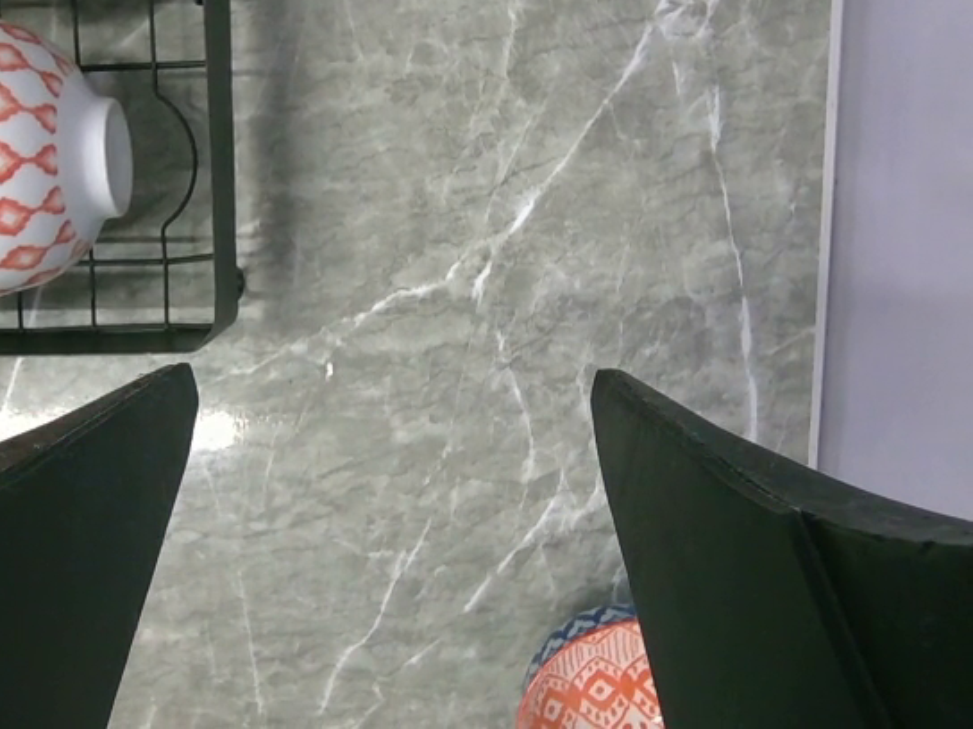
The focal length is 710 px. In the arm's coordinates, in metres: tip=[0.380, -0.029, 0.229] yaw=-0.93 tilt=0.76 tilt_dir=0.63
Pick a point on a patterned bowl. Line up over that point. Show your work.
Patterned bowl: pixel (13, 156)
Where the gripper would land: (404, 283)
Offset right in the image ≈ -0.136 m
Offset up in the image ≈ 0.057 m
Image right, in the arm's axes = (cos(yaw), sin(yaw)) = (cos(-0.93), sin(-0.93)) = (0.598, -0.802)
Image up, in the arm's axes = (-sin(yaw), cos(yaw)) = (0.802, 0.598)
Move = offset right · image right + offset up · image up = -0.136 · (0.598, -0.802) + 0.057 · (0.802, 0.598) = (-0.036, 0.143) m
Target = tip + move = (0.380, -0.029) + (-0.036, 0.143) = (0.344, 0.114) m
Distance to move = √((-0.036)² + 0.143²) = 0.147 m
Lined up before moving (within 0.02 m)? 0.147 ≥ 0.02, so no
